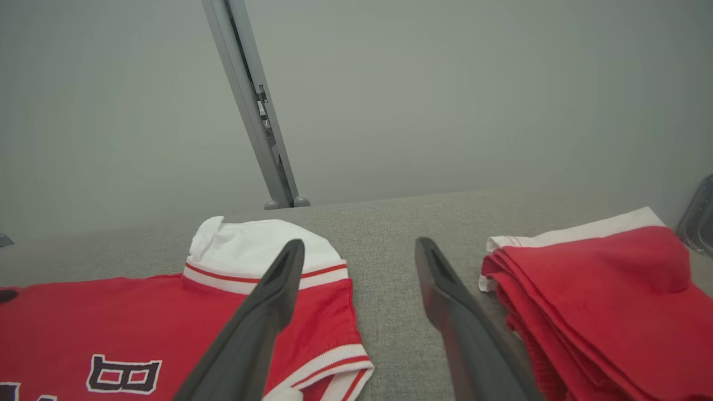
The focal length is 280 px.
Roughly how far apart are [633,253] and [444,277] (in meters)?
0.170

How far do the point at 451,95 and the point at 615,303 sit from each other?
1.618ft

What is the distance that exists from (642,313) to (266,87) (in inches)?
24.84

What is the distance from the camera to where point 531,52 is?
48.3 centimetres

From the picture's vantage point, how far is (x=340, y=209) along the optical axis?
374 mm

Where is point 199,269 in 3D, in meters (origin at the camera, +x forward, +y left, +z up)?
(0.244, 0.139, -0.043)

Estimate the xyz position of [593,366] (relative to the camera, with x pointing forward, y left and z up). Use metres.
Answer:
(0.120, -0.109, -0.066)

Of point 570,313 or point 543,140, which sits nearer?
point 570,313

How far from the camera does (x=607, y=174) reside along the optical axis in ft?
1.919

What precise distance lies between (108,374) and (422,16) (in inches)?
24.46

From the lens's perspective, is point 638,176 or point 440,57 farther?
point 638,176

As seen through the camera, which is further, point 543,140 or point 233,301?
point 543,140

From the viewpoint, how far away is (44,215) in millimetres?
776

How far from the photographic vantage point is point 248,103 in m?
0.577

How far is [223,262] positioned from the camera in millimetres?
245

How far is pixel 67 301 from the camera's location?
0.252 m

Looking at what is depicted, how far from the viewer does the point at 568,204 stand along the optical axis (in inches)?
12.48

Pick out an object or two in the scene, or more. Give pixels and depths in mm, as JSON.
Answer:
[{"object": "garment", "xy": [112, 317], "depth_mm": 232}, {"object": "grey post", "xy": [250, 100], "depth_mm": 576}]
